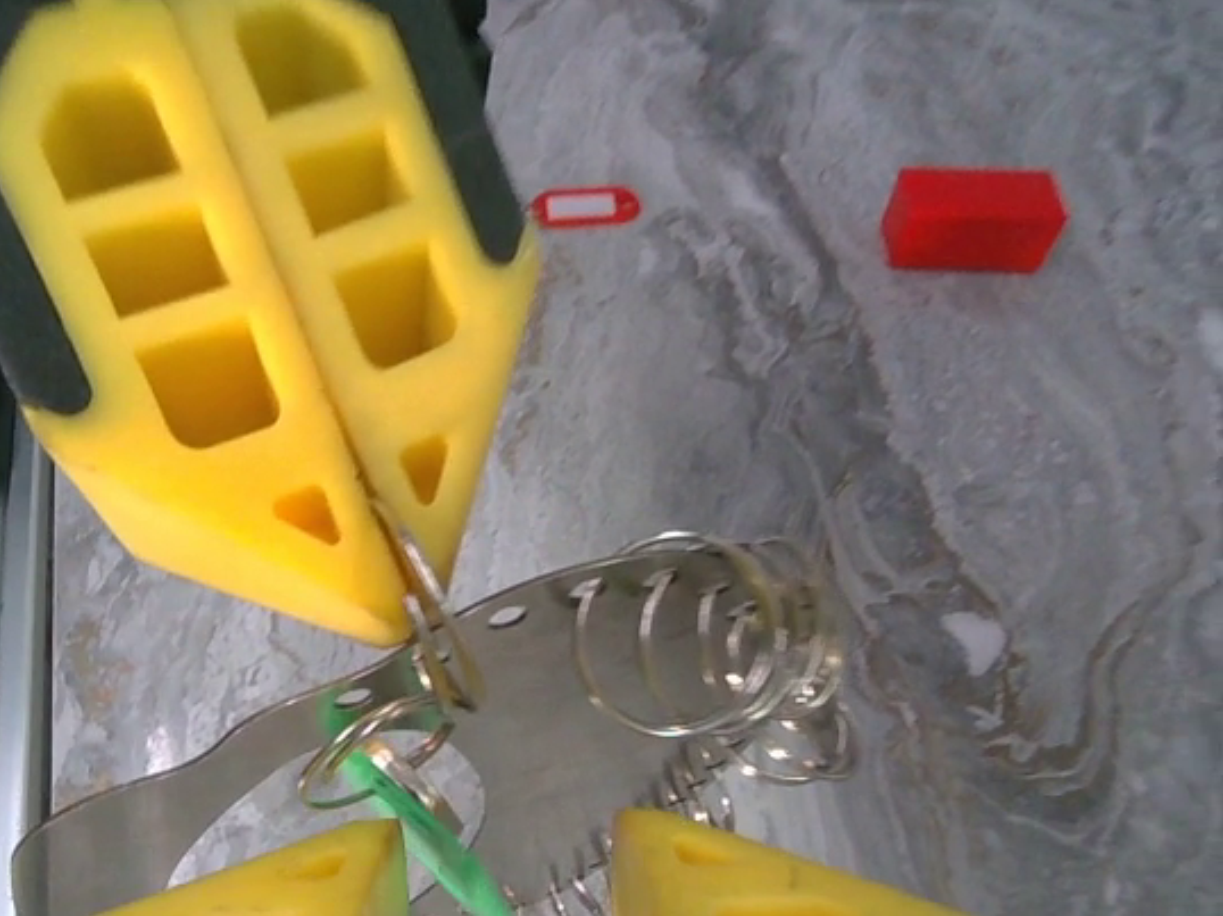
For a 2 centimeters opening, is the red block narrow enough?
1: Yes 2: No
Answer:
2
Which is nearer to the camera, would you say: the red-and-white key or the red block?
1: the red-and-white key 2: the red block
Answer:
2
